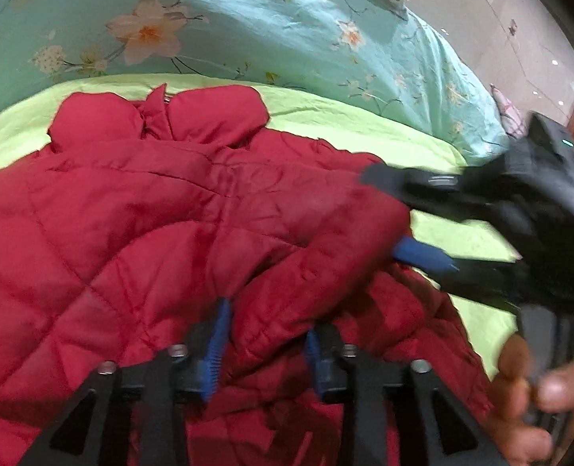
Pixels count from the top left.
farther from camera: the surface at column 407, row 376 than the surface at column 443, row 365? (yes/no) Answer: No
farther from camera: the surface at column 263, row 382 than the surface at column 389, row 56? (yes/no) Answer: No
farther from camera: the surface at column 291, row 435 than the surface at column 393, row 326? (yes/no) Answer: No
